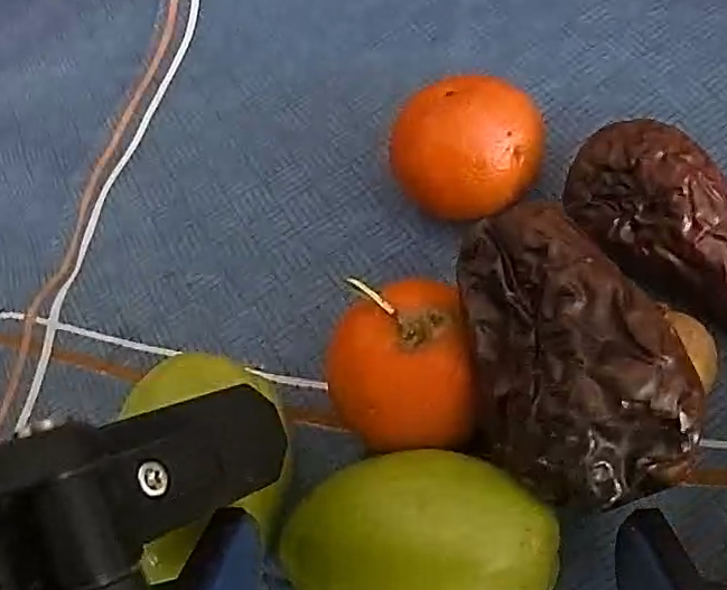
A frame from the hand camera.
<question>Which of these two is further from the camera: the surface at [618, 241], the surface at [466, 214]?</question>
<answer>the surface at [466, 214]</answer>
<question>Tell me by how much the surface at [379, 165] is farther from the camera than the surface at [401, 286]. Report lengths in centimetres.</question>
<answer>4.5 centimetres</answer>
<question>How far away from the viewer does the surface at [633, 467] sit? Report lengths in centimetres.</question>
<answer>9.7 centimetres</answer>
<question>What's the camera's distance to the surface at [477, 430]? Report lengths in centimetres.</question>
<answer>12.3 centimetres</answer>
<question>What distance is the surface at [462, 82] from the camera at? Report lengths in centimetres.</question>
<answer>15.3 centimetres</answer>
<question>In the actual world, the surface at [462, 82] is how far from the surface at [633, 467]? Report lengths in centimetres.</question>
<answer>9.6 centimetres</answer>
